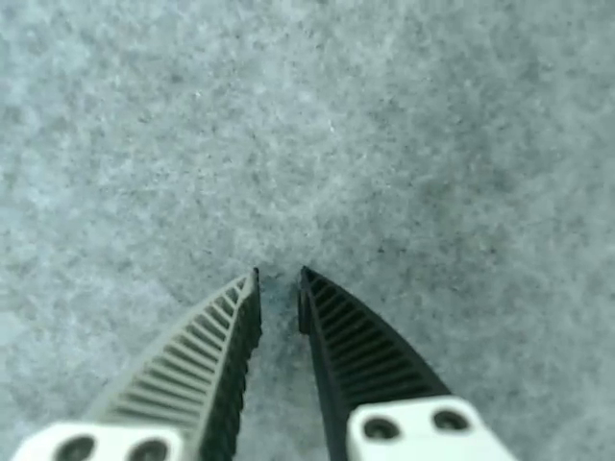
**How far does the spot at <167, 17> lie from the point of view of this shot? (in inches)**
approximately 3.9 in

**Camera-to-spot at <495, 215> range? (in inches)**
approximately 4.9 in

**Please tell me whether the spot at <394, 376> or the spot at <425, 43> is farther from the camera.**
the spot at <425, 43>

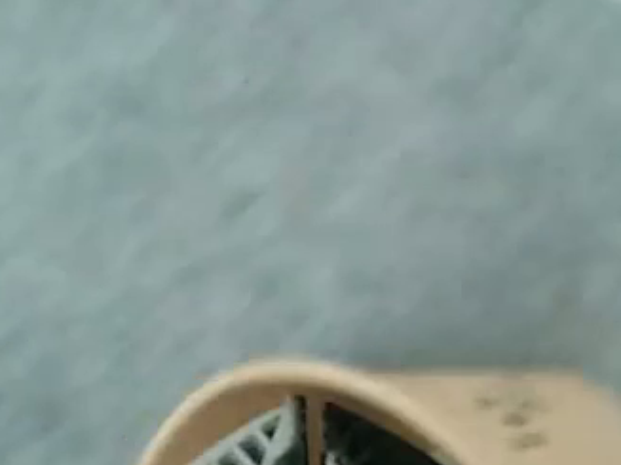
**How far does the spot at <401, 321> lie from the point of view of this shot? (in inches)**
approximately 8.8 in

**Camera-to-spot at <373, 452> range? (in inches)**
approximately 4.7 in

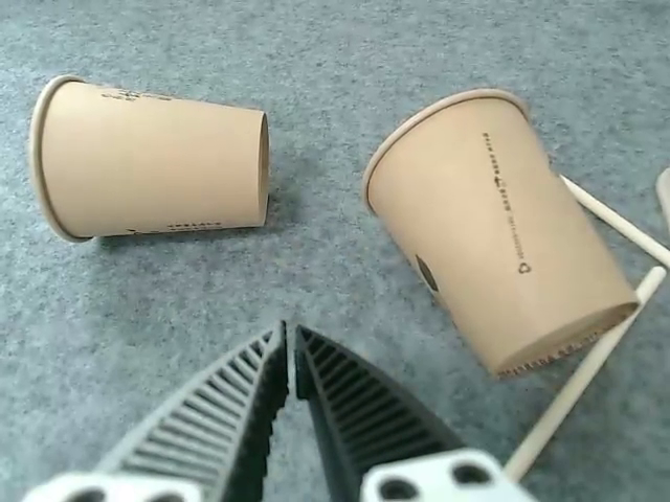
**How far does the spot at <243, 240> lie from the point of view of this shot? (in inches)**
approximately 9.0 in

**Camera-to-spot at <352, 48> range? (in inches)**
approximately 12.4 in

